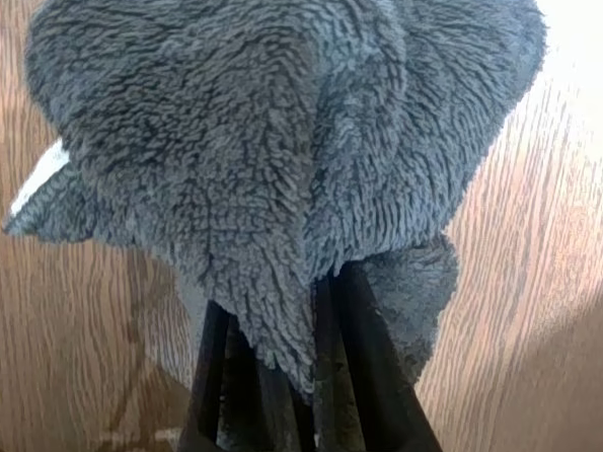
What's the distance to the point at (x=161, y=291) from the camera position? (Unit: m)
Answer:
About 0.502 meters
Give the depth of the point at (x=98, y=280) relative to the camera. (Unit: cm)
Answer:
About 49.3 centimeters
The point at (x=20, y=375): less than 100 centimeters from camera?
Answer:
Yes
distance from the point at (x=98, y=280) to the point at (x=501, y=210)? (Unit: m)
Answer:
About 0.314 meters
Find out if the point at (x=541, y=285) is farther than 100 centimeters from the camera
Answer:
No
